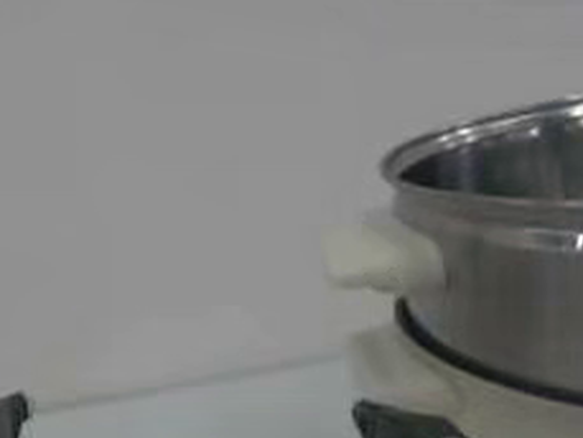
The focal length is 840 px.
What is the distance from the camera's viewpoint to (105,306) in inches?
27.88

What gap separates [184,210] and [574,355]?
1.429 ft

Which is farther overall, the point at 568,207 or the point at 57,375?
the point at 57,375

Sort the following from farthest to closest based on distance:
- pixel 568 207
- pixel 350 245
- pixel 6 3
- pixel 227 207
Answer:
pixel 227 207, pixel 6 3, pixel 350 245, pixel 568 207

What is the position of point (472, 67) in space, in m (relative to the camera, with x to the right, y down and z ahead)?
(0.146, -0.126, 0.725)

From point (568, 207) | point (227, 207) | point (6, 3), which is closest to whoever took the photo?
point (568, 207)

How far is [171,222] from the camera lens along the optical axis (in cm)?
70.4

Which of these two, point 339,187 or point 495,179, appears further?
point 339,187

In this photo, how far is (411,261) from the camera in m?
0.361

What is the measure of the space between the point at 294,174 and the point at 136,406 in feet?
0.774

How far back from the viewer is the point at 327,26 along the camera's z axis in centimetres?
69.7

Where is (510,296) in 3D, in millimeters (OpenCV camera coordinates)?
(80, 29, 330)

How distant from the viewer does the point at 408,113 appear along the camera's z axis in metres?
0.723

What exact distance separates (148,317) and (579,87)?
1.351ft

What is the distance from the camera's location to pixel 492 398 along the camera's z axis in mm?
351

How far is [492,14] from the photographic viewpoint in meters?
0.720

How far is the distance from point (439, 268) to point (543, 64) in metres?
0.433

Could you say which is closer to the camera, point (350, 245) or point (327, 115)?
point (350, 245)

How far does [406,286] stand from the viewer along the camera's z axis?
364 mm

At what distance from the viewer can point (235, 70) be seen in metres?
0.690

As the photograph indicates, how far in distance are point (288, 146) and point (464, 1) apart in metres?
0.186

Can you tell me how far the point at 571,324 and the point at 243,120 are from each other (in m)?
0.426

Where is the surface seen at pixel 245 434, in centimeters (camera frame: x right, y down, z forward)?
(-3.7, 16.2, 63.7)
